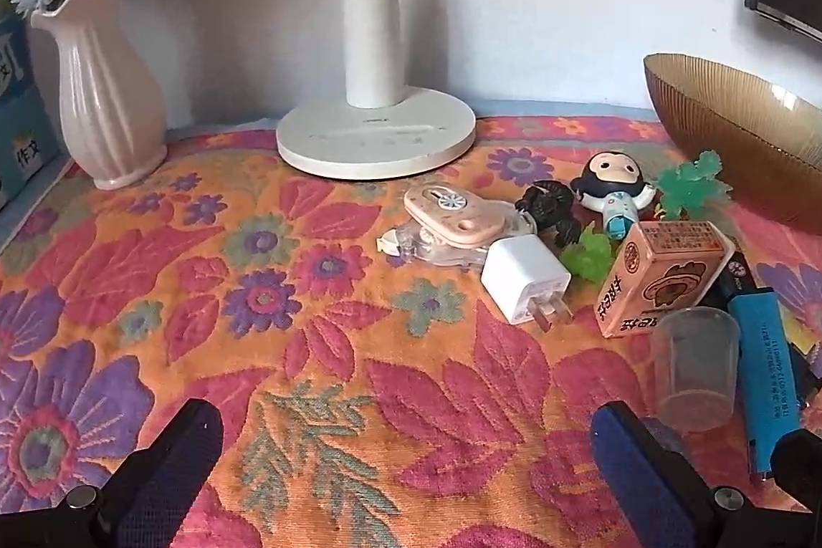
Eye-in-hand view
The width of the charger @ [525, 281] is 1.3 inches.
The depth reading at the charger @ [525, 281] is 6.8 inches.
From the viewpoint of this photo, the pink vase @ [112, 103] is 10.4 inches away.
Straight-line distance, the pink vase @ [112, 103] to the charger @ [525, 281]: 12.5 inches.
